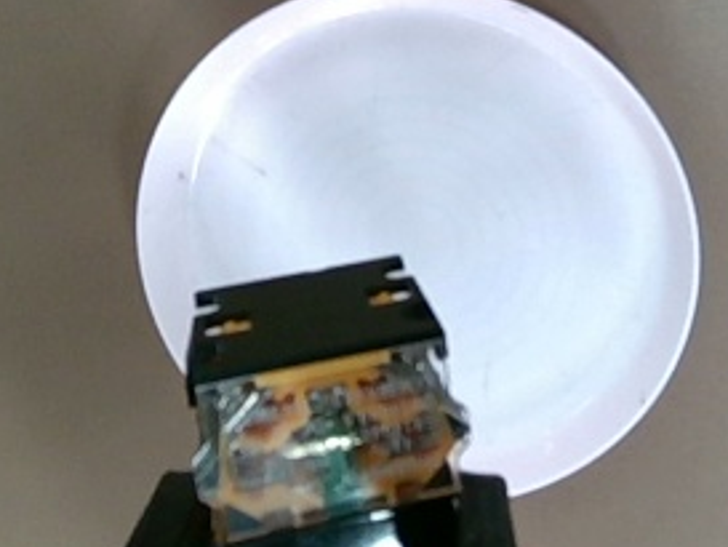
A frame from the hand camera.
Looking at the surface at (x=516, y=198) and the surface at (x=276, y=473), the one further back is the surface at (x=516, y=198).
The depth of the surface at (x=433, y=28) is three hundred fifteen millimetres.
The camera is separated from the surface at (x=358, y=457) by one hundred thirty-seven millimetres.
Of the two, the surface at (x=94, y=388) and the surface at (x=572, y=73), the one nearest the camera is the surface at (x=572, y=73).
The surface at (x=49, y=382) sits four hundred nine millimetres from the camera.
